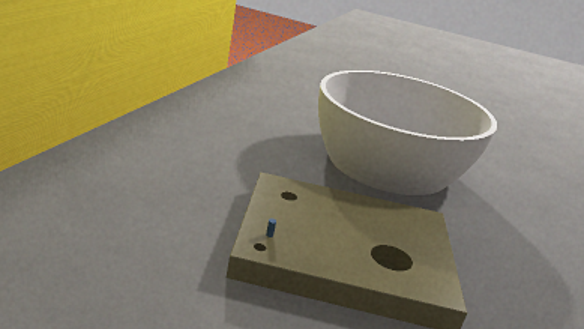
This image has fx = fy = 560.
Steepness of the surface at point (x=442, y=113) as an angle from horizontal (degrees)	76
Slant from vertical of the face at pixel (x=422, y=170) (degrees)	19
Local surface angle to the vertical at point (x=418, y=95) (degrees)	9
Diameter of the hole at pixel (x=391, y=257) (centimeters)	2.6
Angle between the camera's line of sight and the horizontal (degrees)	26
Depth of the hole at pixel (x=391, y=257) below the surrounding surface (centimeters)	1.4
